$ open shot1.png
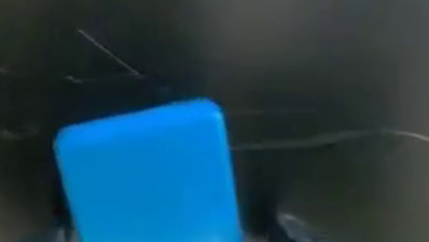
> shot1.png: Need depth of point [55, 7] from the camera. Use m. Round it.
0.10 m.
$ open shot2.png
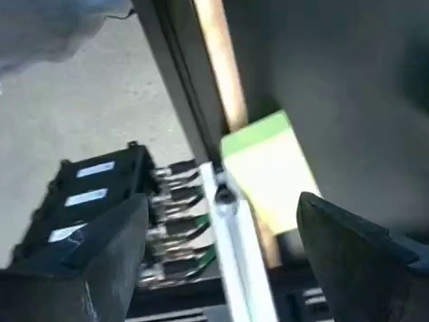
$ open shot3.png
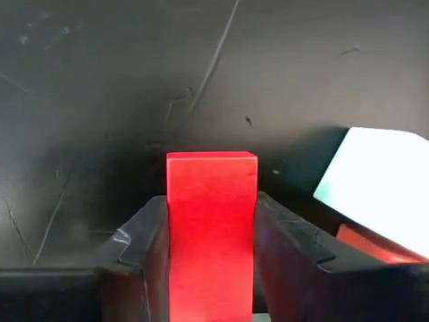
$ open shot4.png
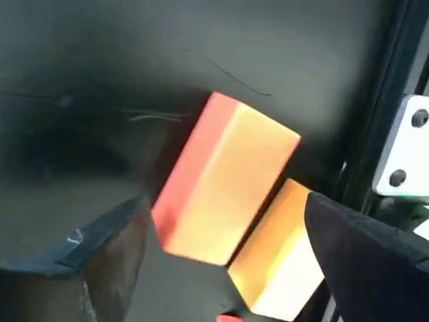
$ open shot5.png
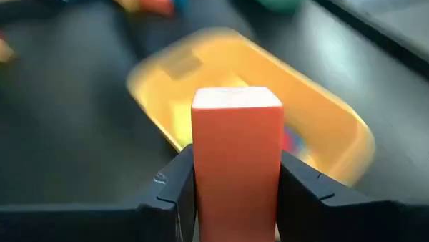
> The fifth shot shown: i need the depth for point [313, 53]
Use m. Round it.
0.39 m.
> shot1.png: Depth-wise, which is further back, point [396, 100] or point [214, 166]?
Point [396, 100].
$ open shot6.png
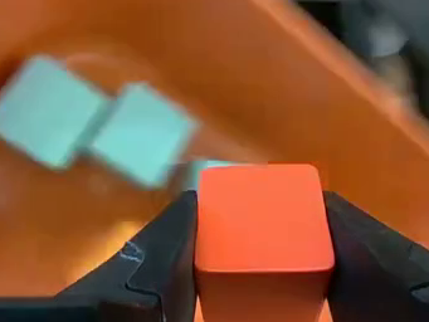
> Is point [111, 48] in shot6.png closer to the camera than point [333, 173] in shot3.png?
No.
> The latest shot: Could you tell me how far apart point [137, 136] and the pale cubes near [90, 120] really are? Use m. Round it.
0.02 m.
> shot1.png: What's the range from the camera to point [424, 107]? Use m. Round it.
0.12 m.
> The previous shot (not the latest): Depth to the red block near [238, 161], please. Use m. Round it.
0.08 m.
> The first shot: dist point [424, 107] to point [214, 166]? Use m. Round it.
0.05 m.
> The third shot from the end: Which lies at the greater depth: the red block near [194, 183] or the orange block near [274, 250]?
The orange block.
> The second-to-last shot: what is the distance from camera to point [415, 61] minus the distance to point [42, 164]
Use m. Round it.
0.09 m.
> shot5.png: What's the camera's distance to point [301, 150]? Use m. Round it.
0.26 m.
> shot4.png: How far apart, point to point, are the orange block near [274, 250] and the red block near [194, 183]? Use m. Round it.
0.05 m.
